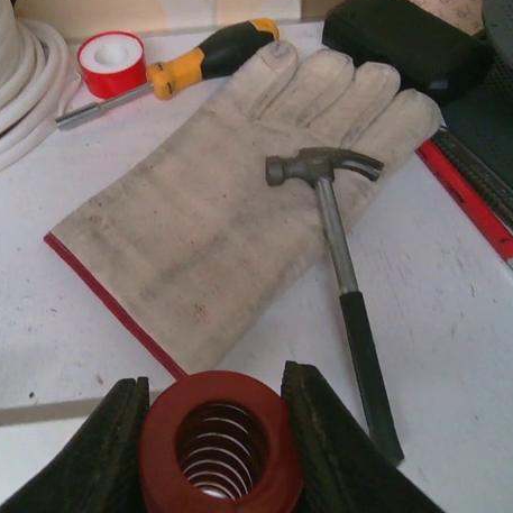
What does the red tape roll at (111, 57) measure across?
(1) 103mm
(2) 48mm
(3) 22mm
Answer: (2) 48mm
